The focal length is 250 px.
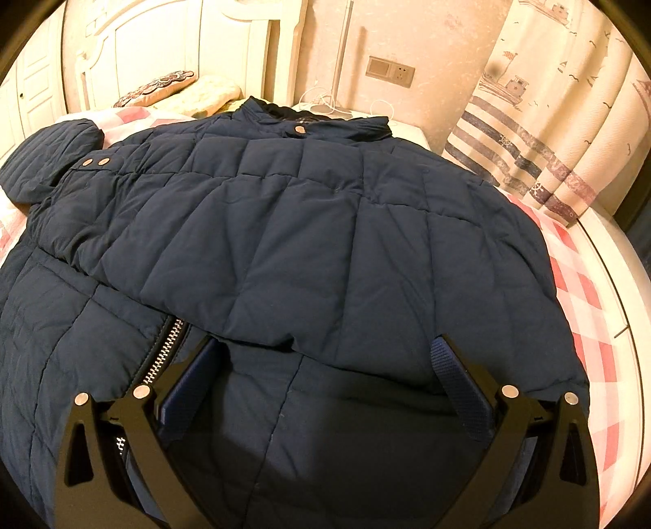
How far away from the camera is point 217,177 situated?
15.8cm

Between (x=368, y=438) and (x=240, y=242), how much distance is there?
11.2 cm

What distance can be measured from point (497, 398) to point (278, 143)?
221 millimetres

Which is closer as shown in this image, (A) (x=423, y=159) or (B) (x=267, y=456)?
(B) (x=267, y=456)

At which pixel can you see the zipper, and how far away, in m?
[162,346], 0.098 m

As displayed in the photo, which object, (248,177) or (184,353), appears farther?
(248,177)

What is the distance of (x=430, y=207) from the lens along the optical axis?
16.9cm

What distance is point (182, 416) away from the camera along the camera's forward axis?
6.5 cm

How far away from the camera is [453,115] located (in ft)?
2.529

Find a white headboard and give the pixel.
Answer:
(162, 44)

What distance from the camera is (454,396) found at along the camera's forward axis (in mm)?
80

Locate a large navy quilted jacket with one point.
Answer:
[309, 227]

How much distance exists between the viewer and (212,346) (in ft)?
0.312

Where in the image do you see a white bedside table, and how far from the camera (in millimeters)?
(407, 130), 788 millimeters

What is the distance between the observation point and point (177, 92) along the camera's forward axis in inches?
24.14

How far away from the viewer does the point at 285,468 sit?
72 millimetres

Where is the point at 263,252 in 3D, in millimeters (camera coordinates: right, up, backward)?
(-32, 9, -125)

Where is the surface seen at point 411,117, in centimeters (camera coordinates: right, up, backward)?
(34.0, 60.4, -82.6)

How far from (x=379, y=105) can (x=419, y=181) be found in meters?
0.861

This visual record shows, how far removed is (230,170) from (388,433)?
187 mm
